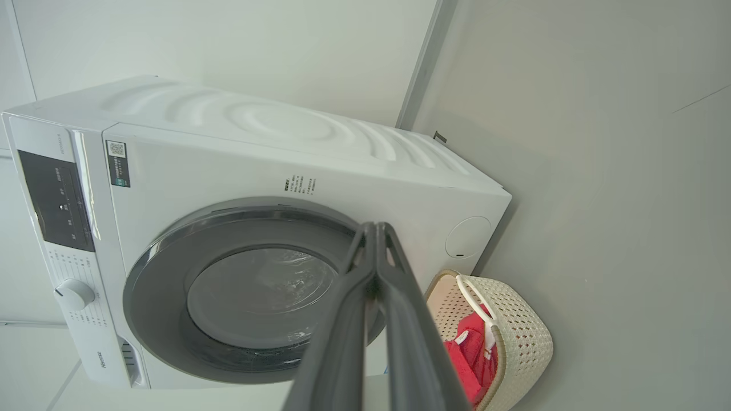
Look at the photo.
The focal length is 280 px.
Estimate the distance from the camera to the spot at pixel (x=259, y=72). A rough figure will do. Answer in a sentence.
The camera is 666 millimetres from the spot at pixel (x=259, y=72).
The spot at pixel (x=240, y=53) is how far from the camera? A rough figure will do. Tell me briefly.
637 millimetres, roughly.
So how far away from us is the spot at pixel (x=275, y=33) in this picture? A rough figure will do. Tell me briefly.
Roughly 622 millimetres from the viewpoint.
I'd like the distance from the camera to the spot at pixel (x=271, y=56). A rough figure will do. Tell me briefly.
Somewhere near 648 millimetres.
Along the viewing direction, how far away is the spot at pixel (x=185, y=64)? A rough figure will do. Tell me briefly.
621 millimetres or so.
